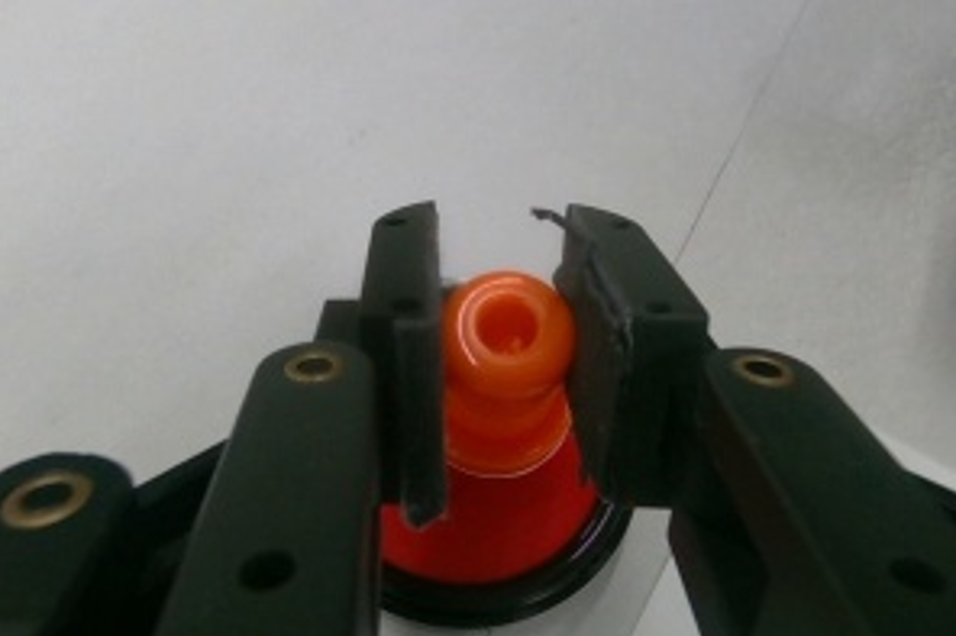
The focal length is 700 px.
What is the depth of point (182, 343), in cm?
15.0
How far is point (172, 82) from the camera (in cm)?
18.6
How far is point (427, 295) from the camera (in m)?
0.079
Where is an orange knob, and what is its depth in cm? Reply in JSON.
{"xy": [505, 314], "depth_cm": 10.0}
